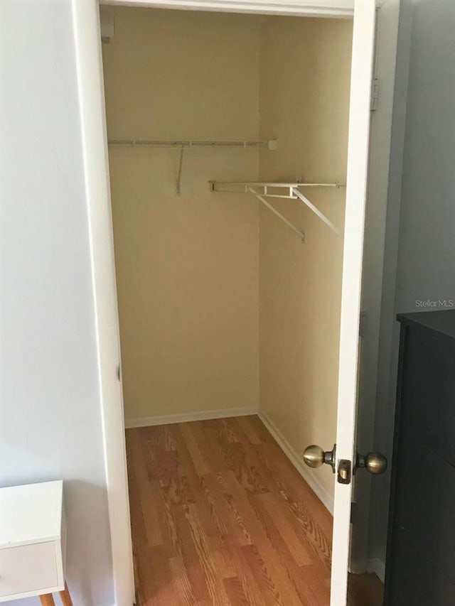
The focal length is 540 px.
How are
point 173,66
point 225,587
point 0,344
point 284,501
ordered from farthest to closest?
point 173,66, point 284,501, point 225,587, point 0,344

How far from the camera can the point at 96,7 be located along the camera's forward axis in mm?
1554

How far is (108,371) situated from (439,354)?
40.5 inches

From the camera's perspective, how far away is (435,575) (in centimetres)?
146

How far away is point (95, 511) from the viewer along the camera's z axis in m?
1.87

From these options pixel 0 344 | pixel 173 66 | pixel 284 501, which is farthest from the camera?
pixel 173 66

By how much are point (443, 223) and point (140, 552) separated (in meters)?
1.80

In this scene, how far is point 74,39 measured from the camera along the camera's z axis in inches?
61.2

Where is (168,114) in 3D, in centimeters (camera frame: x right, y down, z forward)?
(-35, -111, 315)

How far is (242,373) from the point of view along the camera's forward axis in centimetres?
359

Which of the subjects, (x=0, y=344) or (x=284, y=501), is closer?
(x=0, y=344)

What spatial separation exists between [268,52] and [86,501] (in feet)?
8.33

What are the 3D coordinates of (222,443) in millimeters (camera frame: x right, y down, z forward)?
(-28, 848, 3225)

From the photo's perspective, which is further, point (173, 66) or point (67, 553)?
point (173, 66)

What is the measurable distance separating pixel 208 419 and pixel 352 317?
234 cm

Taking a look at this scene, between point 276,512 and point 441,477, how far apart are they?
4.29ft

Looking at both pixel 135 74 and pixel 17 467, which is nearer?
pixel 17 467

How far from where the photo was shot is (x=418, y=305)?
1.90 meters

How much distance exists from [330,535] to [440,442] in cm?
119

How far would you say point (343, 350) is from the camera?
1.42 metres

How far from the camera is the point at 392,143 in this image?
1812mm

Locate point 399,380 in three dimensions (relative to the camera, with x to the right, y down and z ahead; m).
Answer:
(0.51, 0.23, 1.58)

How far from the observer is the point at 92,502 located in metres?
1.86
